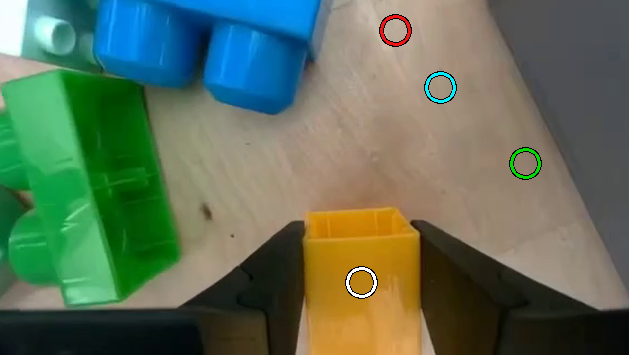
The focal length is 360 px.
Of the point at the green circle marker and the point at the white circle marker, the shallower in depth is the point at the white circle marker.
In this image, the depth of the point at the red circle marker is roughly 11.4 cm.
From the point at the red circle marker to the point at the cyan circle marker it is 2.4 cm.
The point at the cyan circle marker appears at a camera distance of 11.5 cm.
